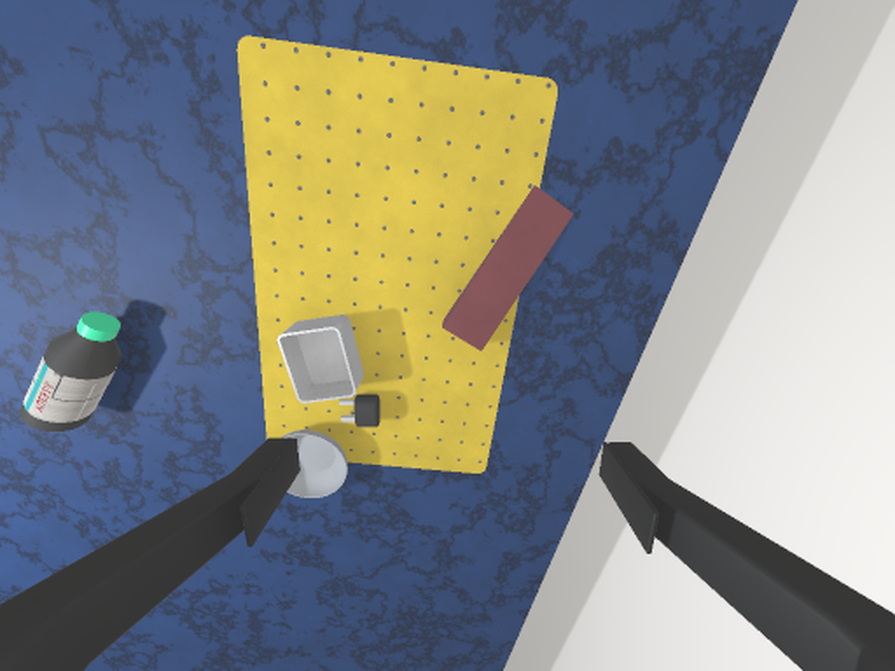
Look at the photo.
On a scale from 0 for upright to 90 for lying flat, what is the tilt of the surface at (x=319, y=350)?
90°.
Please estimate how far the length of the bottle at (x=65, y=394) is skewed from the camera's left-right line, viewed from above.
51°.
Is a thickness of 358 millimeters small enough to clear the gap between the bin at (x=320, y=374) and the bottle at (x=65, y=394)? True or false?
False.
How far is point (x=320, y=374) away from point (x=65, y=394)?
247 millimeters.
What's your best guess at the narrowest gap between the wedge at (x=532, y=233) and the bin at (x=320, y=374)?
100 millimeters.
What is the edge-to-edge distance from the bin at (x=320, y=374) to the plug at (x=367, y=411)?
14 millimeters.
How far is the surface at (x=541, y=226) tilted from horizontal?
8°.
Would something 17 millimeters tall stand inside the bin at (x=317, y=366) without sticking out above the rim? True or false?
True.
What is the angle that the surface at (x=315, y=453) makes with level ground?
0°.
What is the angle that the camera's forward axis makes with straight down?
21°.
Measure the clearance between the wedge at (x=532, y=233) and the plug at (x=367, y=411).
116 millimeters.
